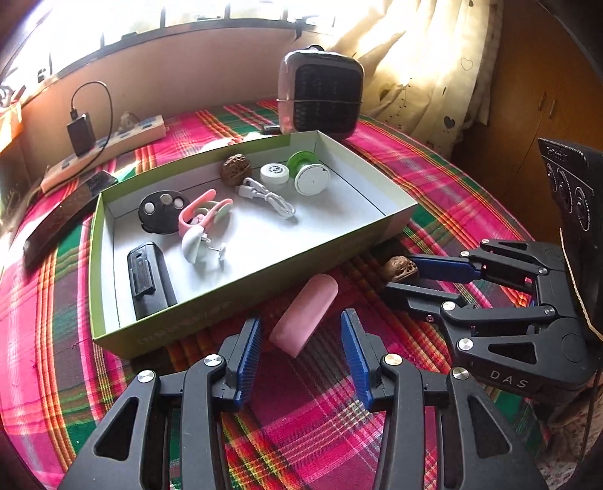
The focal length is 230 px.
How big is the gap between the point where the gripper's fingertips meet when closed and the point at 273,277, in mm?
28

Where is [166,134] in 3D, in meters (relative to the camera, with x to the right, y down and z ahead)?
(-0.233, -0.210, 0.310)

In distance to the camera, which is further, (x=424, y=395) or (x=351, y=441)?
(x=351, y=441)

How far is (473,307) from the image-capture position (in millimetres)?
100

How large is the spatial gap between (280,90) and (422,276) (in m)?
0.274

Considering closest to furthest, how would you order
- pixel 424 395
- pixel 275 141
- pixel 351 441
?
pixel 424 395 → pixel 351 441 → pixel 275 141

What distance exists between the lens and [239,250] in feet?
0.547

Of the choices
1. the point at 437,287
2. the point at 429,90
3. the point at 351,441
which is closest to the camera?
the point at 351,441

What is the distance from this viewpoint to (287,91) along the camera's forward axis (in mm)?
239

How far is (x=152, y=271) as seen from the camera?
0.121 meters

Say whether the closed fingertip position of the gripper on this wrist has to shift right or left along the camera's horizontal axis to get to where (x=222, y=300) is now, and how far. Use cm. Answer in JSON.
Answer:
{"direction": "left", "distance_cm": 4.1}

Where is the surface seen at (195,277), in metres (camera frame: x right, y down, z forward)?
(-0.073, 0.015, 0.147)

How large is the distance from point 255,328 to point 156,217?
124 millimetres

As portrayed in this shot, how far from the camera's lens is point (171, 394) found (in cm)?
6.1

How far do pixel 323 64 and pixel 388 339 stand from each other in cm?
30.4

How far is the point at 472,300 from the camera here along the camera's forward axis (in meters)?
0.162

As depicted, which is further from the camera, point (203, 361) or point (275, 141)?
point (275, 141)

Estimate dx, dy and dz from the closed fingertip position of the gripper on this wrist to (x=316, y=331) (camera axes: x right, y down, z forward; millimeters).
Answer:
(9, 11, 6)

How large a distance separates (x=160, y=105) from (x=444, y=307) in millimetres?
576

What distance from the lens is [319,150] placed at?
0.832 feet

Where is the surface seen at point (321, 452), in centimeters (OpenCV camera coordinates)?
(1.0, 10.3, 9.0)

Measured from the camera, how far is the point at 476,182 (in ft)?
1.068

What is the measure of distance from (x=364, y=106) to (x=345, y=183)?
1.555 ft

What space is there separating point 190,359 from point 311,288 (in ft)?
0.272

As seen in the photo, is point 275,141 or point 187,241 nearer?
point 187,241

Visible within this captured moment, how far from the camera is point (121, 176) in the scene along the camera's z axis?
222 millimetres

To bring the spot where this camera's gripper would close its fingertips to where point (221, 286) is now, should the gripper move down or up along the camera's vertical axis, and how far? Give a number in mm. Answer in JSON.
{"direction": "up", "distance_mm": 20}
